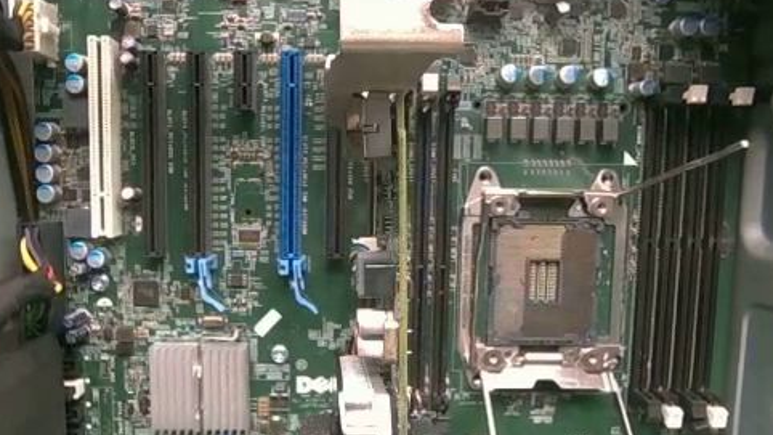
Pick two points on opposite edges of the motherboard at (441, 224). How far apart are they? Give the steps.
Real size ≈ 30.9 cm
Edge pixels: (62, 220), (735, 228)
Size in the image = √((735 - 62)² + (228 - 220)²) = 673 px
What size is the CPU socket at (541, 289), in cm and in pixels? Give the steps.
Real size ≈ 8.7 cm
Edge pixels: (539, 382), (544, 189)
Size in the image = √((544 - 539)² + (382 - 189)²) = 193 px
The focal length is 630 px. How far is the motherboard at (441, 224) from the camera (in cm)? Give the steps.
Depth = focal length × real size / size in the image = 630 × 30.9 / 673 = 28.9 cm
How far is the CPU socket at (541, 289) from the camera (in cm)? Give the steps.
Depth = focal length × real size / size in the image = 630 × 8.7 / 193 = 28.4 cm
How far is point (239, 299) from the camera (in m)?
0.289
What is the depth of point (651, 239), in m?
0.286
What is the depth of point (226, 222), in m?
0.287
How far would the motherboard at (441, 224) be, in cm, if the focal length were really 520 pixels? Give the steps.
Depth = focal length × real size / size in the image = 520 × 30.9 / 673 = 23.9 cm
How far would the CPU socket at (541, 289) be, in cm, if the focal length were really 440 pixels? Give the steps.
Depth = focal length × real size / size in the image = 440 × 8.7 / 193 = 19.8 cm
